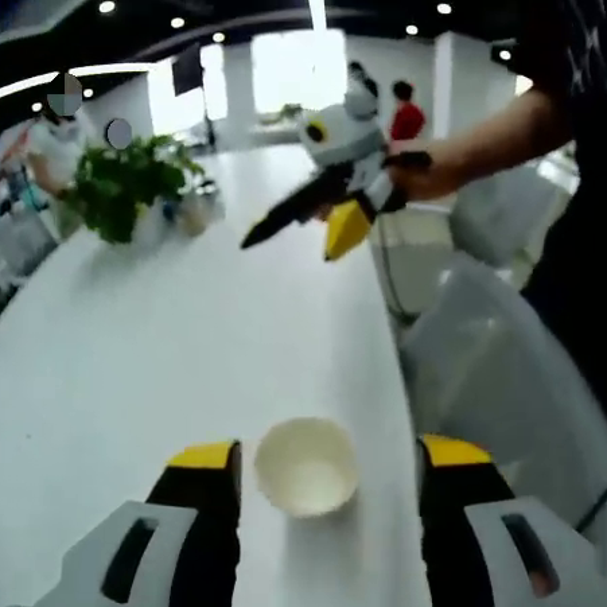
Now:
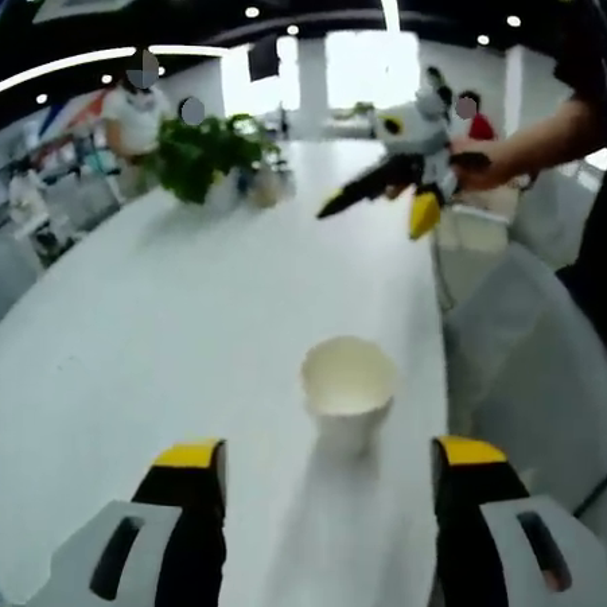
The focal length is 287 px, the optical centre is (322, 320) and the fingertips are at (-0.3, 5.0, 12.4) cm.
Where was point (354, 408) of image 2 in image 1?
[321, 503]
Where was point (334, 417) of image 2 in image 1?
[302, 520]
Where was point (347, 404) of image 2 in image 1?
[313, 500]
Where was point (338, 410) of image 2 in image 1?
[305, 509]
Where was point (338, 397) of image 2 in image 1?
[302, 494]
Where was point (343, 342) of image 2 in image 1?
[299, 431]
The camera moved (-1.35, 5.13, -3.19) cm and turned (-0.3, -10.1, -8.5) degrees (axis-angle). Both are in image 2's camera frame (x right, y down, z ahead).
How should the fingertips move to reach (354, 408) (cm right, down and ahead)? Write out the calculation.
Match in image 1: (321, 503)
Lens distortion: too large to triangulate
Estimated depth: about 19.7 cm
Right of the camera: about 2.3 cm
Down from the camera: about 6.2 cm
Offset = (right, down, depth) - fingertips = (2.3, 6.2, 19.7) - (-0.3, 5.0, 12.4) = (2.6, 1.2, 7.3) cm
Between the fingers? no
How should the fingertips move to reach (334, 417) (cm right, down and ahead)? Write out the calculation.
Match in image 1: (302, 520)
Lens distortion: too large to triangulate
Estimated depth: about 18.7 cm
Right of the camera: about 0.8 cm
Down from the camera: about 6.6 cm
Offset = (right, down, depth) - fingertips = (0.8, 6.6, 18.7) - (-0.3, 5.0, 12.4) = (1.1, 1.6, 6.3) cm
Between the fingers? no
